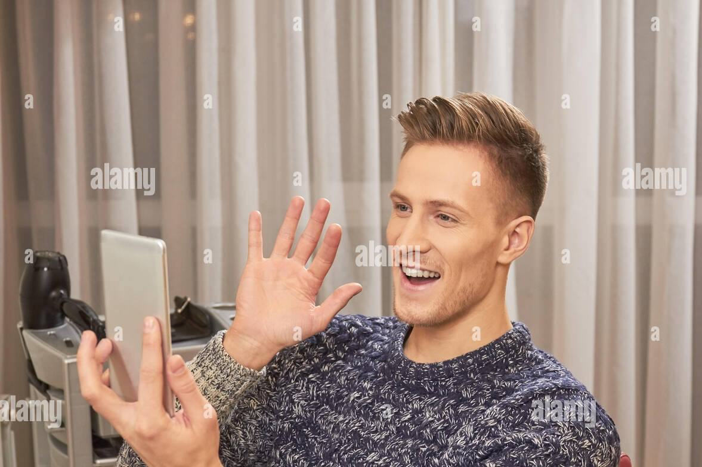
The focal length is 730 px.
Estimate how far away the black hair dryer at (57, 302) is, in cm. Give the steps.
Edges: (49, 250), (49, 329)
Physical span ≈ 18.8 cm
Apparent span = 329 − 250 = 79 px
Depth = focal length × physical span ÷ apparent span = 730 × 18.8 ÷ 79 = 173.7 cm
